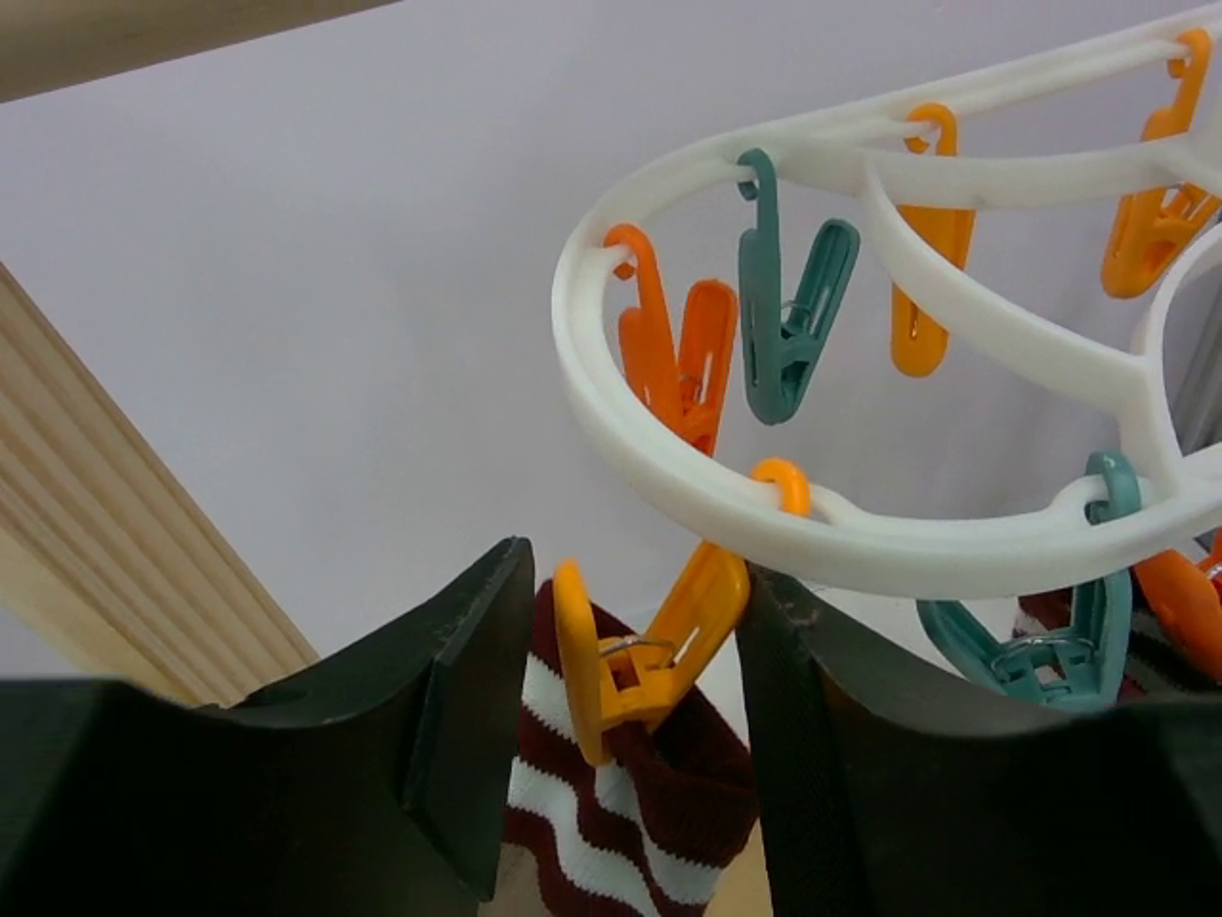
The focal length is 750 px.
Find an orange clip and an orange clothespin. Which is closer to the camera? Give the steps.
Orange clip: pixel (634, 677), depth ≈ 14.9 cm
Orange clothespin: pixel (948, 234), depth ≈ 17.2 cm
Compare the depths: 14.9 < 17.2
Closer to the camera: orange clip
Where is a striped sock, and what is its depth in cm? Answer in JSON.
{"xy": [631, 835], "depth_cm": 16.4}
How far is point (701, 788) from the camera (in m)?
0.146
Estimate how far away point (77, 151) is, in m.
0.391
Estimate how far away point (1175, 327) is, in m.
0.595
